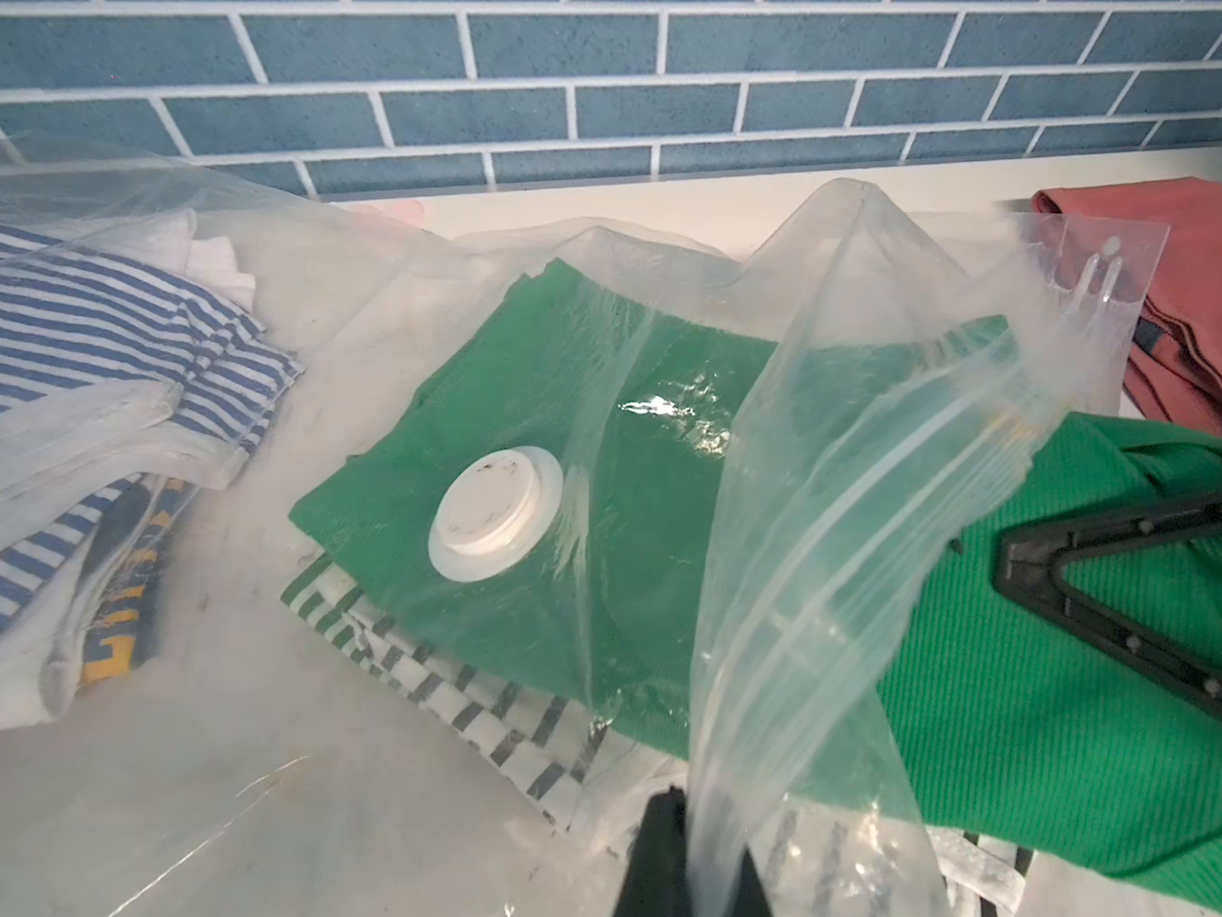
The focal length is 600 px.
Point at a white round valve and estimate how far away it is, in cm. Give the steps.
Pixel: (495, 512)
Opposite edges: (458, 477), (531, 550)
Size in pixels = √((531 - 458)² + (550 - 477)²) = 103 px
Physical size ≈ 4.0 cm
Distance from the camera = focal length · physical size / size in pixels = 600 · 4.0 / 103 = 23.3 cm
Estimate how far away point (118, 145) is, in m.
0.366
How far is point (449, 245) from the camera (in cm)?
37.4
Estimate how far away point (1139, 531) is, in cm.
15.3
